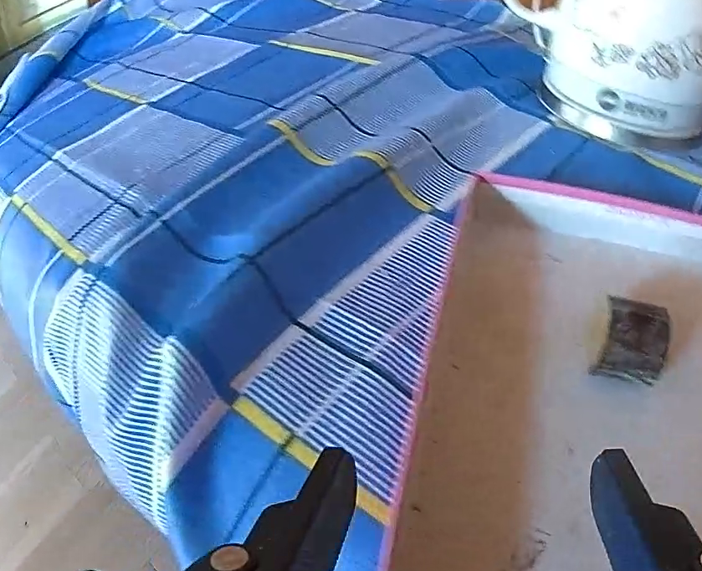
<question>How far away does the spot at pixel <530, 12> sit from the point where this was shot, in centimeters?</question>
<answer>That's 36.7 centimeters.</answer>
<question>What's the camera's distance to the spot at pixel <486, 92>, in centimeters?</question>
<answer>About 39.5 centimeters from the camera.</answer>
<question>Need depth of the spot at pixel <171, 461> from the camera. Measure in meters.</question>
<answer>The depth is 0.191 meters.</answer>
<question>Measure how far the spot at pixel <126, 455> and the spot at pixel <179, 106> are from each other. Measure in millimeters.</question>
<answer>~322 millimeters</answer>
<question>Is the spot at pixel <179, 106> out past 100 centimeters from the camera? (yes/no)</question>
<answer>No</answer>
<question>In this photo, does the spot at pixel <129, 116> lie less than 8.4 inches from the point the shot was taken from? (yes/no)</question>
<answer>No</answer>
